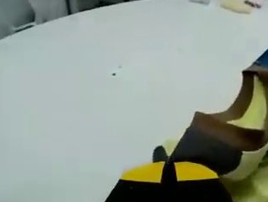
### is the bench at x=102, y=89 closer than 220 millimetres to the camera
no

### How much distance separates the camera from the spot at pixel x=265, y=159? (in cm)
23.0 centimetres

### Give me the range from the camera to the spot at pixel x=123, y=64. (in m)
0.502 metres

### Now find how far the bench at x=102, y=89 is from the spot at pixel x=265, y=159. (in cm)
37.2 centimetres

